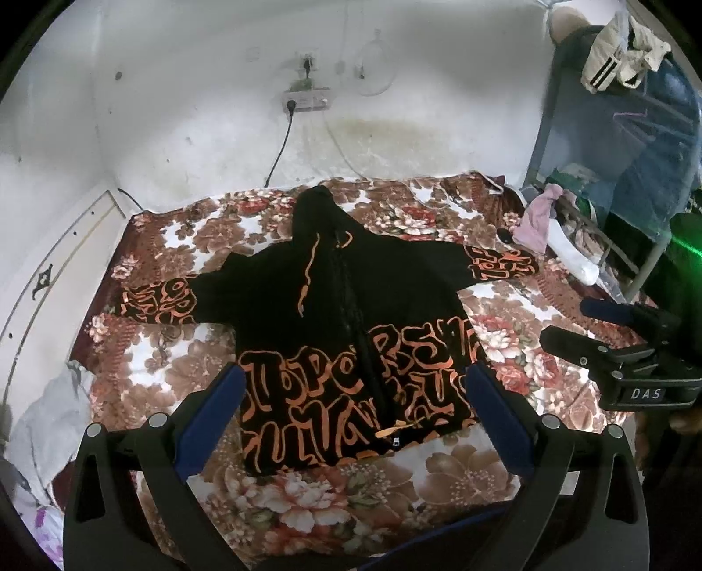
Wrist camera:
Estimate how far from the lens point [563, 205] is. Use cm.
about 100.7 cm
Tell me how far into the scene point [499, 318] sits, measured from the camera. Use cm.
about 71.3 cm
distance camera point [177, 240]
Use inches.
about 34.2 in
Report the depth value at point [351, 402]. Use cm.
about 49.3 cm
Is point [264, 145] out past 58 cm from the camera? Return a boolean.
true
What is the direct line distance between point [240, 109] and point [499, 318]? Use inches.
about 46.6 in
